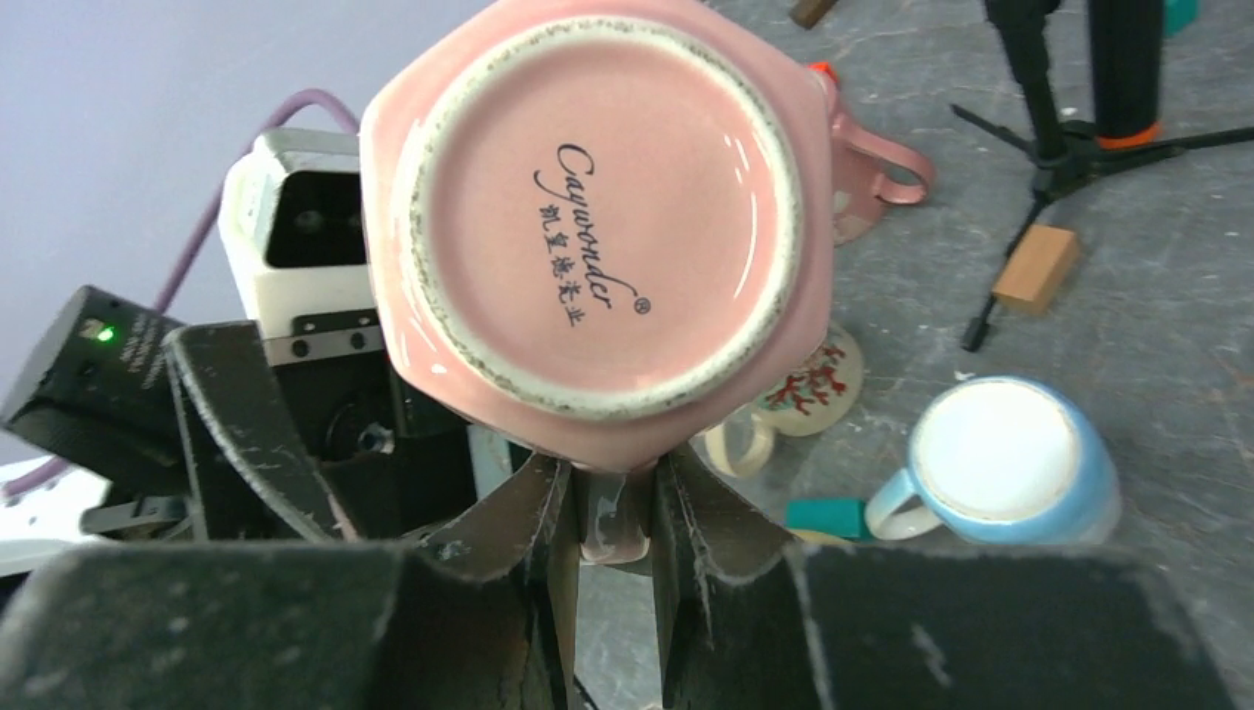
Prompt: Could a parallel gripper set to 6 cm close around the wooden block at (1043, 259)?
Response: Yes

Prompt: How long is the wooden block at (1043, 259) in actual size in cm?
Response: 5.4 cm

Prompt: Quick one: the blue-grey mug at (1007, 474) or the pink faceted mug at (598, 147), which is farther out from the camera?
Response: The blue-grey mug

